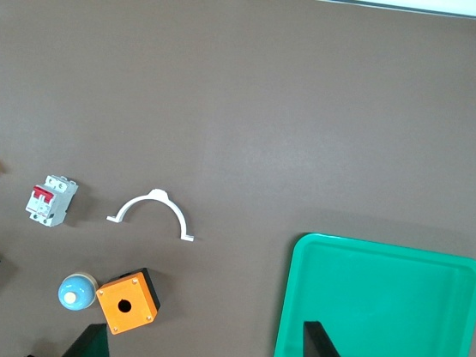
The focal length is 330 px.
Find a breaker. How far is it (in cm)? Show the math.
Location: (51, 197)
Edge pixels: (40, 223), (60, 177)
Size in pixels = sqrt((60 - 40)**2 + (223 - 177)**2) = 50 px
Actual size ~ 8.2 cm
Depth = focal length * actual size / size in pixels = 330 * 8.2 / 50 = 54.1 cm
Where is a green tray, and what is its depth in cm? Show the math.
Location: (395, 308)
Edge pixels: (284, 303), (472, 334)
Size in pixels = sqrt((472 - 284)**2 + (334 - 303)**2) = 191 px
Actual size ~ 33.1 cm
Depth = focal length * actual size / size in pixels = 330 * 33.1 / 191 = 57.2 cm
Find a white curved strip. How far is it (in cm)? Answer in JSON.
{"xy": [158, 195], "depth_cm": 56.7}
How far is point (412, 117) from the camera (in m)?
0.569
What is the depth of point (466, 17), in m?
0.555
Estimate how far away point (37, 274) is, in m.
0.593
